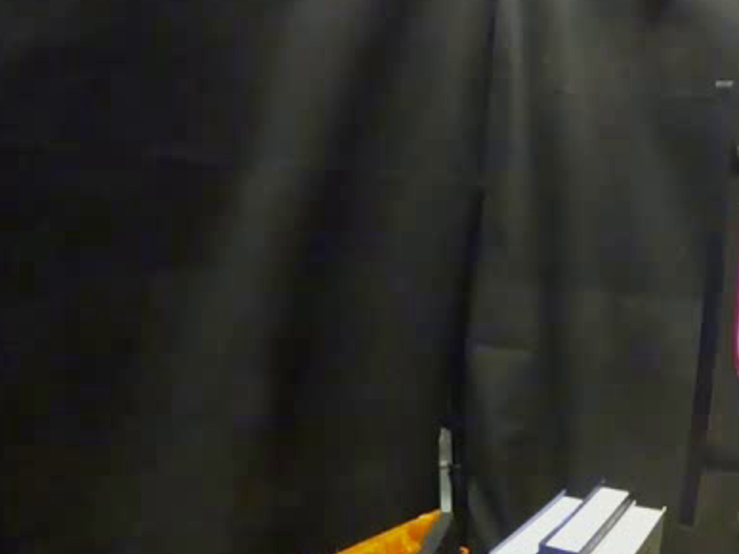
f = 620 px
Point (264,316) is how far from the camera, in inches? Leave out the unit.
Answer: 21.6
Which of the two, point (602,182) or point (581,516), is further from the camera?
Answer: point (602,182)
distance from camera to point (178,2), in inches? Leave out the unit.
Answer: 17.8
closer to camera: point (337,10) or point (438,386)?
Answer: point (337,10)
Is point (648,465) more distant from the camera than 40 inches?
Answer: No.
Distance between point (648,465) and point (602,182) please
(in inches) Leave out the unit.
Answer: 16.3
